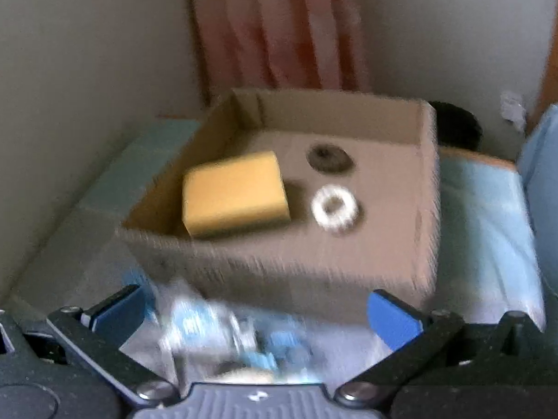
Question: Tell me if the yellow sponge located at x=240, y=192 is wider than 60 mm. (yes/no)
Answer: yes

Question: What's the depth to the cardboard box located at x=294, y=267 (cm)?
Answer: 23 cm

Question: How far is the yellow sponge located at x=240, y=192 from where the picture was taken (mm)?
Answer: 329 mm

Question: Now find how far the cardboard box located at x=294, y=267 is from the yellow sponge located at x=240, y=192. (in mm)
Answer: 124 mm

